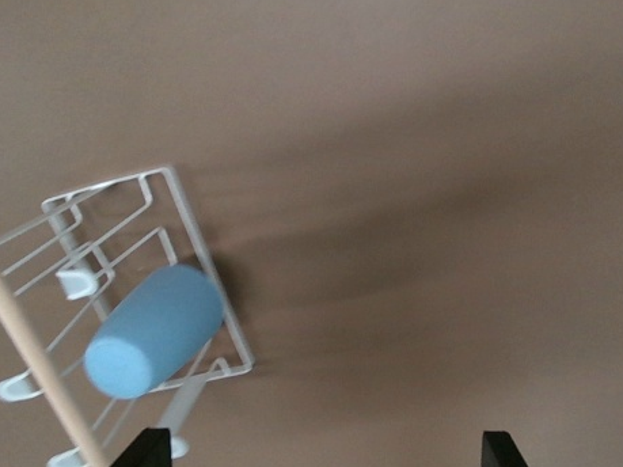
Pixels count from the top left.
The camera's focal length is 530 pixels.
Operator: How far laterally do the gripper fingers have to travel to be aligned with the small light-blue tapered plastic cup seen at (154, 331)? Reply in plain English.
Robot: Estimate: 0.150 meters to the left.
Operator: how far till the fingertips are even with the small light-blue tapered plastic cup seen at (154, 331)
Reply in plain English.
Robot: Approx. 0.236 meters.
